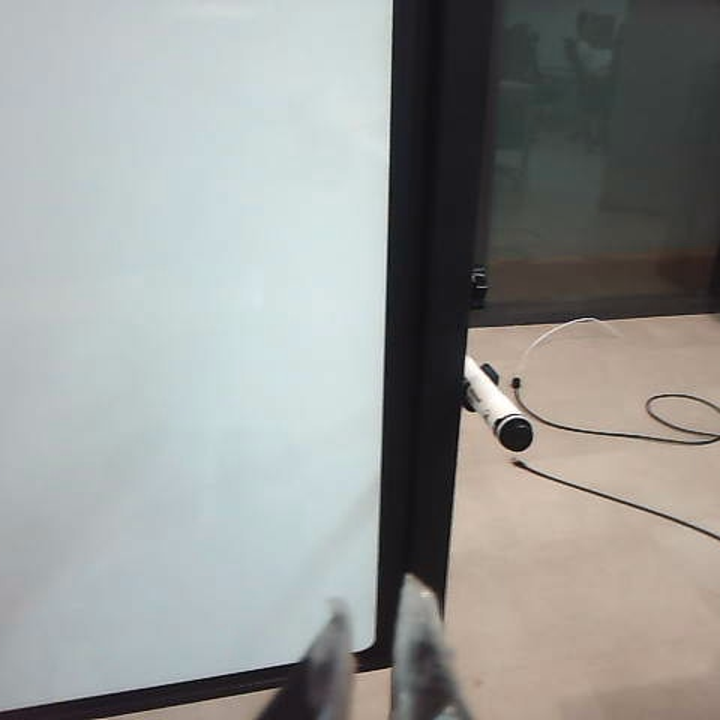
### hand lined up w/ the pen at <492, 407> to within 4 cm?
No.

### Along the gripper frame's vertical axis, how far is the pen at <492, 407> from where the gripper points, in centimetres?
9.5 cm down.

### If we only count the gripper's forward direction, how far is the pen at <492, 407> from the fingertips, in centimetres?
Roughly 18.5 cm.

